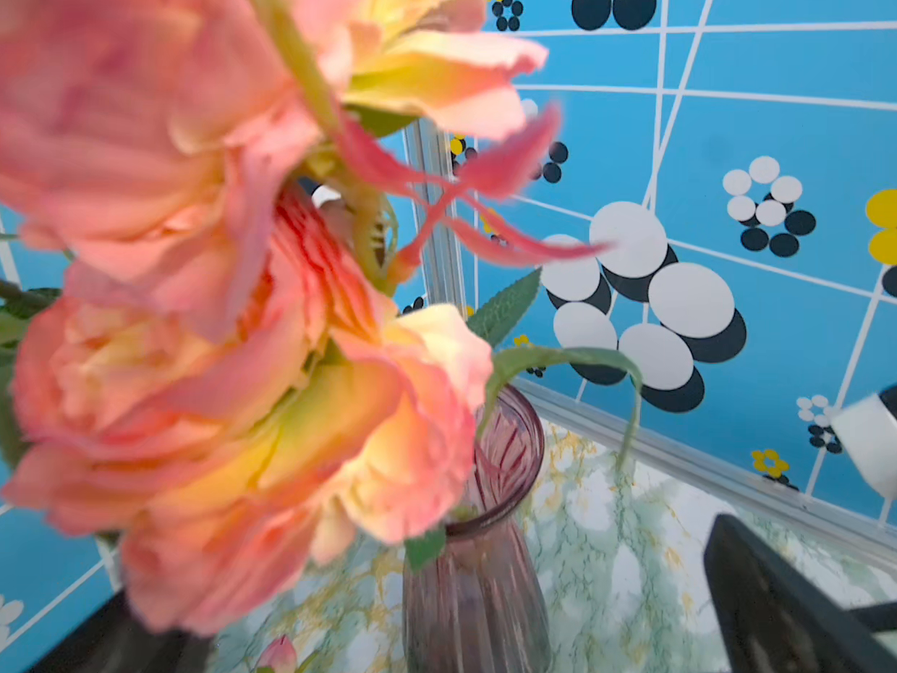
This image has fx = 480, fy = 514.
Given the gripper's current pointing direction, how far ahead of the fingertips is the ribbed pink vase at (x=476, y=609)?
11.4cm.

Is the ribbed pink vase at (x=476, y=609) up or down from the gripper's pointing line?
Down.

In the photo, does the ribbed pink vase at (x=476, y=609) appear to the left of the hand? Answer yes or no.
No.

